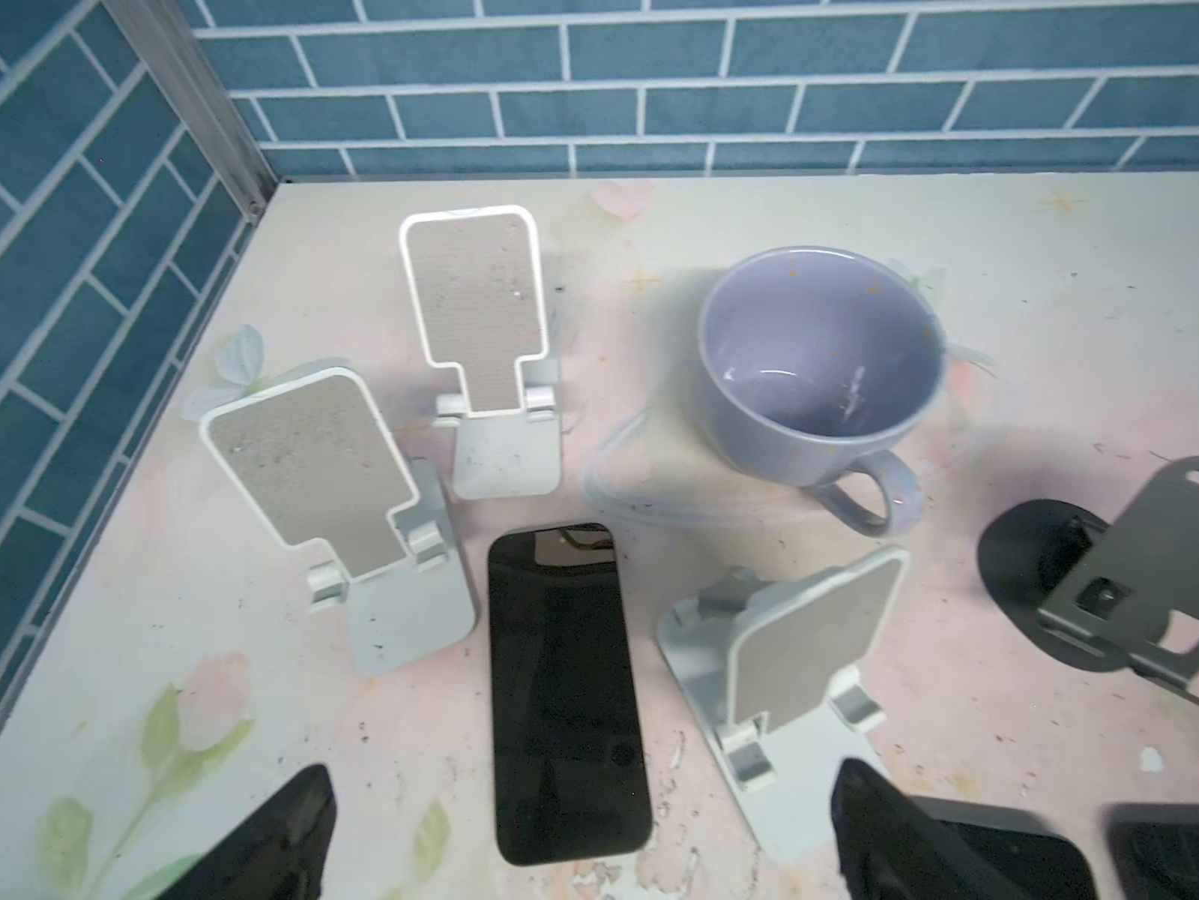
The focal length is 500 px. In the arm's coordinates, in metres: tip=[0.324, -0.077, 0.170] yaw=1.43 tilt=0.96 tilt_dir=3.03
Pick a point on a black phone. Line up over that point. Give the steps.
Black phone: pixel (563, 694)
Spot straight below the gripper: (588, 786)
Error right in the picture ≈ -0.012 m
Error up in the picture ≈ 0.038 m
Picture right, in the arm's axes = (cos(yaw), sin(yaw)) = (cos(1.43), sin(1.43)) = (0.140, 0.990)
Picture up, in the arm's axes = (-sin(yaw), cos(yaw)) = (-0.990, 0.140)
Move = error right · picture right + error up · picture up = -0.012 · (0.140, 0.990) + 0.038 · (-0.990, 0.140) = (-0.039, -0.007) m
New position = tip + move = (0.324, -0.077) + (-0.039, -0.007) = (0.285, -0.084) m
Distance to move = √((-0.039)² + (-0.007)²) = 0.040 m
Lined up already (within 0.02 m)? 0.040 ≥ 0.02, so no
